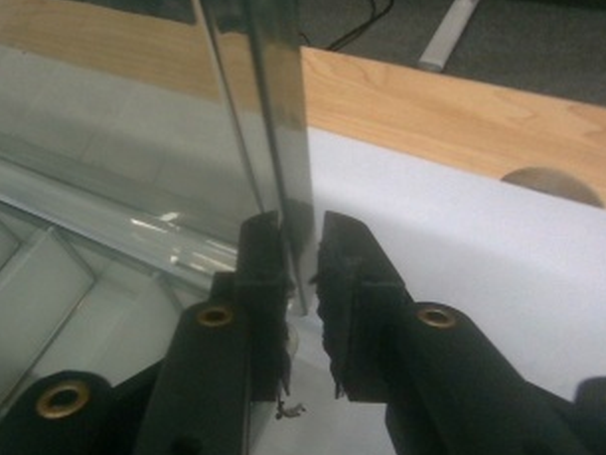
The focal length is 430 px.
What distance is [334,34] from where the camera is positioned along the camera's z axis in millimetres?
1370

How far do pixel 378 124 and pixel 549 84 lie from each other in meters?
1.15

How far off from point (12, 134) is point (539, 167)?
0.833ft

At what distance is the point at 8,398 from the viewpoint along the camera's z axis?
0.15 metres

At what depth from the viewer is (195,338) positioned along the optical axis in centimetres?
6.2

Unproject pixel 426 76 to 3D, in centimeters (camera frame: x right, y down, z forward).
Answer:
(7.9, -9.8, 29.0)

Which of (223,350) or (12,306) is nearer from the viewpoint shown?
(223,350)

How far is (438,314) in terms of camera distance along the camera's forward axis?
0.07 metres

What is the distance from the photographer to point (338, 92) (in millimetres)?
285

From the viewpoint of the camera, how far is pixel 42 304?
15.8cm

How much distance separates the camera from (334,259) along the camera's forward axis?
8.3cm

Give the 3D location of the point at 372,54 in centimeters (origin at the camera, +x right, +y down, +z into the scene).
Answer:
(20.3, -51.3, 130.4)

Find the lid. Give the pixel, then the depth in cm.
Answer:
[84, 108], 10.9 cm

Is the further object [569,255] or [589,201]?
[589,201]

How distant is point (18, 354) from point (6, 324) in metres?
0.02

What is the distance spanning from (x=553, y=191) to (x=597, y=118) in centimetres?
6.5

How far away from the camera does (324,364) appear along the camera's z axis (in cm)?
16.4

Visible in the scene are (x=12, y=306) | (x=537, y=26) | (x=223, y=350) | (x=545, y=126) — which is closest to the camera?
(x=223, y=350)
